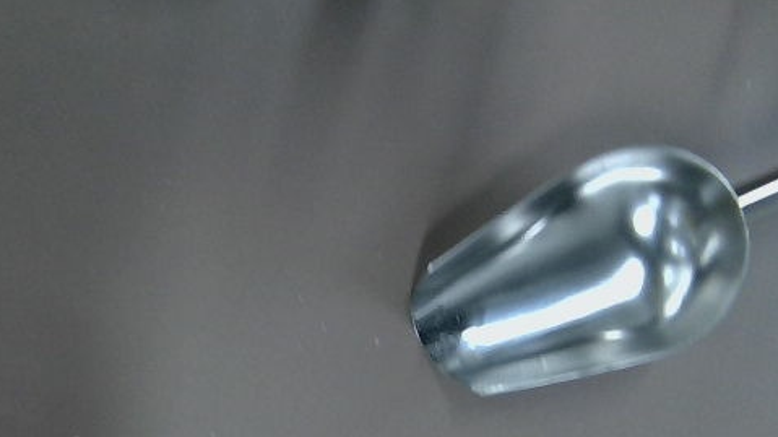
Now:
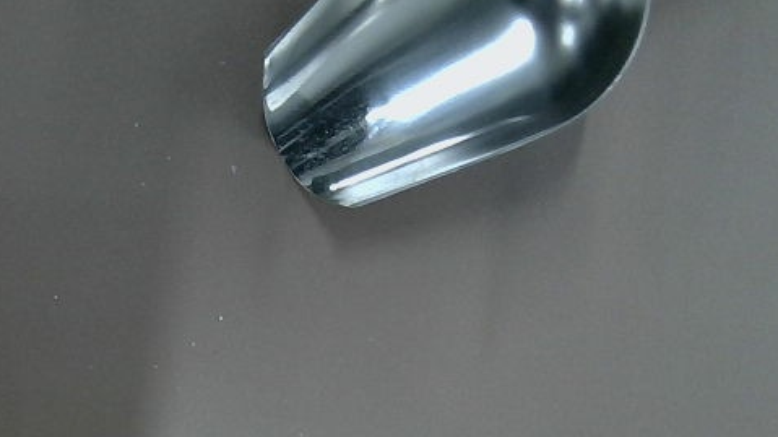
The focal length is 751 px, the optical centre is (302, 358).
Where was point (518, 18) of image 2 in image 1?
[632, 262]
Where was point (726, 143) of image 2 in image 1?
[763, 360]
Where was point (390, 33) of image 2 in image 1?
[530, 262]
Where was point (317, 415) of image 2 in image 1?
out of view
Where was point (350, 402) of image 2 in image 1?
out of view
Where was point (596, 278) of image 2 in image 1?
out of view
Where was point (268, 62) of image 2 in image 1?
[425, 269]
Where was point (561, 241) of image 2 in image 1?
[628, 425]
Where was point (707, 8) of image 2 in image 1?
[765, 254]
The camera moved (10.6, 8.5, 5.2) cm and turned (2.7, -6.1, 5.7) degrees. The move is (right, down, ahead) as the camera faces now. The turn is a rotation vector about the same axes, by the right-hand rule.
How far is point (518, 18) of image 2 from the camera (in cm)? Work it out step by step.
Same point in image 1: (632, 262)
Lens distortion: small
Corrected for the turn = (632, 262) rotated by (-2.7, 6.1, -5.7) degrees = (720, 256)
Disparity in y = 256 - 18 = 238 px
Pixels from centre = 256 - 358 = -102 px
Depth = (focal length × move down - pixels from centre × move ahead) / disparity = (751 × 8.5 - (-102) × 5.2) / 238 = (6383.5 - (-530.4)) / 238 = 6913.9 / 238 = 29.0 cm
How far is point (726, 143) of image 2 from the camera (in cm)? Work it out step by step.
Same point in image 1: (763, 360)
Lens distortion: small
Corrected for the turn = (763, 360) rotated by (-2.7, 6.1, -5.7) degrees = (881, 343)
Disparity in y = 343 - 143 = 200 px
Pixels from centre = 343 - 358 = -15 px
Depth = (focal length × move down - pixels from centre × move ahead) / disparity = (751 × 8.5 - (-15) × 5.2) / 200 = (6383.5 - (-78)) / 200 = 6461.5 / 200 = 32.3 cm
